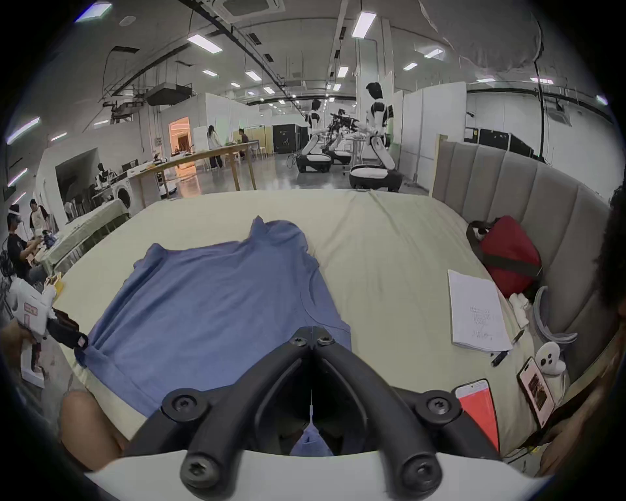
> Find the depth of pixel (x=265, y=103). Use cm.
about 598.4 centimetres
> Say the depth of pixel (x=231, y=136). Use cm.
about 616.1 centimetres
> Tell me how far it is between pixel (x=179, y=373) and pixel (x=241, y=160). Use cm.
about 720.0 centimetres
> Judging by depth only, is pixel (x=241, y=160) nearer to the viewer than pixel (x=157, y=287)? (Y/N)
N
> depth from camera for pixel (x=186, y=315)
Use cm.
about 30.5 centimetres
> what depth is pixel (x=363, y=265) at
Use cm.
about 43.6 centimetres
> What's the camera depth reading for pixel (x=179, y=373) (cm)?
about 20.4 centimetres
